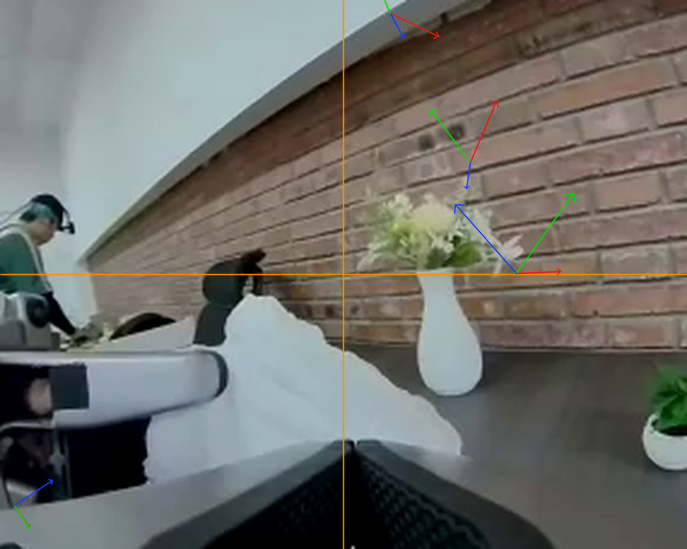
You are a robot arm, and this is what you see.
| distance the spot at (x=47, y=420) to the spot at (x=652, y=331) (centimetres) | 74.0 |
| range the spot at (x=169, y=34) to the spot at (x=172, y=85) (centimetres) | 21.5 |
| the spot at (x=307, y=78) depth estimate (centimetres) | 78.9 |
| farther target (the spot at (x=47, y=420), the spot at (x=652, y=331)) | spot at (x=652, y=331) |
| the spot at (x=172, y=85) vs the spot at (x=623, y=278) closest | spot at (x=623, y=278) |
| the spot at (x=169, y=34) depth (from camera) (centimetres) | 115.3 |
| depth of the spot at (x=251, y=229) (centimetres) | 121.8 |
